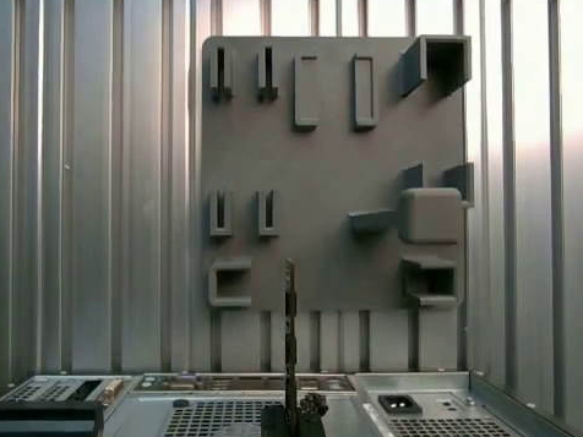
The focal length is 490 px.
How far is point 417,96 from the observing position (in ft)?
1.289

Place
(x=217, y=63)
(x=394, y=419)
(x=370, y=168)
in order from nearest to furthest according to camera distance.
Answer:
(x=394, y=419) < (x=217, y=63) < (x=370, y=168)

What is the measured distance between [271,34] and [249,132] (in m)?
0.083

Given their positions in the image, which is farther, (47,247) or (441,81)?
(441,81)

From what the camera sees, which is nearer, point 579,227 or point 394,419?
point 394,419

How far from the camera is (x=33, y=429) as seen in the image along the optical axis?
0.233 m

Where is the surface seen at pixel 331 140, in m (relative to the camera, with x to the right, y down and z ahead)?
(0.031, -0.061, 0.385)

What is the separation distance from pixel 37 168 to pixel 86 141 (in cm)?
4.4

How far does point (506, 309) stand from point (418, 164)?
137 mm

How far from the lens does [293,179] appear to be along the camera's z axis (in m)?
0.383

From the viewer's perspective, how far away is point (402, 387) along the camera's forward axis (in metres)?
0.376

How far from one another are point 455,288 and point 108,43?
12.81 inches

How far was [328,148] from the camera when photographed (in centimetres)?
38.5

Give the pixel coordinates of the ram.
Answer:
(289, 318)

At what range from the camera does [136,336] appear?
374 mm

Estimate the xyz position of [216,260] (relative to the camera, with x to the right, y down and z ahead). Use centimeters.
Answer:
(-5.9, 3.3, 37.9)

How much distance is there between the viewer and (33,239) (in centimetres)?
36.9

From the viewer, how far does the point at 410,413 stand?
0.336 m
